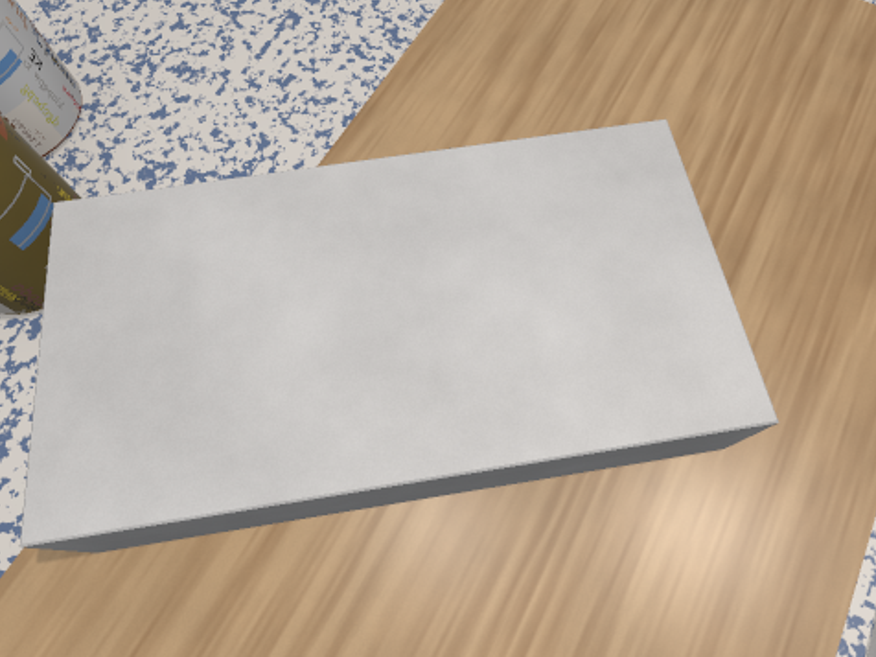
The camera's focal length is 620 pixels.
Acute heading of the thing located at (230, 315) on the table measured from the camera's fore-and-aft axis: 85°
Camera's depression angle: 68°
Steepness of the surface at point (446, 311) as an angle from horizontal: 0°
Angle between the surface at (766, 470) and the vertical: 90°
